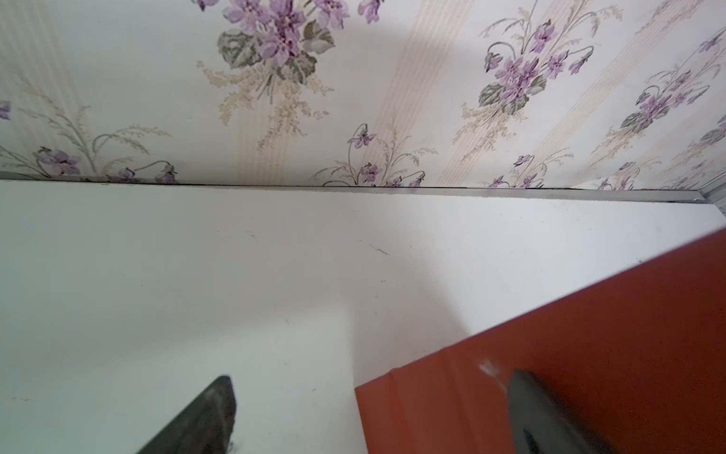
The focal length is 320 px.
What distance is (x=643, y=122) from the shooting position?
0.39 meters

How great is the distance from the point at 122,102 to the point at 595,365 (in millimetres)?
266

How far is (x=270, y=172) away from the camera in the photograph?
283mm

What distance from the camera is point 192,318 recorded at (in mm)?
207

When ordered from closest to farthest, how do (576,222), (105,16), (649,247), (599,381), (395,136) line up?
1. (599,381)
2. (105,16)
3. (395,136)
4. (576,222)
5. (649,247)

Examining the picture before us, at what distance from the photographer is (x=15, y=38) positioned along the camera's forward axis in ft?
0.55

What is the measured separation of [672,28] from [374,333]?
377mm

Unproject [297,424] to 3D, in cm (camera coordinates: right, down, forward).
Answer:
(-3.9, 11.0, 19.9)

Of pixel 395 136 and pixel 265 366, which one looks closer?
pixel 265 366

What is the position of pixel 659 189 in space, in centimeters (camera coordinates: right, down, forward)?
(57.4, -6.8, 58.4)

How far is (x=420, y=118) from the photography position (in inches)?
11.13

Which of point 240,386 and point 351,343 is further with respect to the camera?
point 351,343

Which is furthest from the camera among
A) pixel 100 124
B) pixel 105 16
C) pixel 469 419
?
pixel 100 124

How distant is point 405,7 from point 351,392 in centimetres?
24.1

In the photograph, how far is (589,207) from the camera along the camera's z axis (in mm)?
433

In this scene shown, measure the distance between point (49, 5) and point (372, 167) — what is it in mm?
232

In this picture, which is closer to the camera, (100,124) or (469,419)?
(469,419)

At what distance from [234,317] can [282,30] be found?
0.570ft

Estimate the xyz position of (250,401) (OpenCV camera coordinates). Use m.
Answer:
(-0.066, 0.096, 0.197)

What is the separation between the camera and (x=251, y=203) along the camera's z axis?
259mm

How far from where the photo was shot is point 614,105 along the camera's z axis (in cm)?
34.8

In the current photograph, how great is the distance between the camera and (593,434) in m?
0.07

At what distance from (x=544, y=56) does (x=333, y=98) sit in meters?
0.19
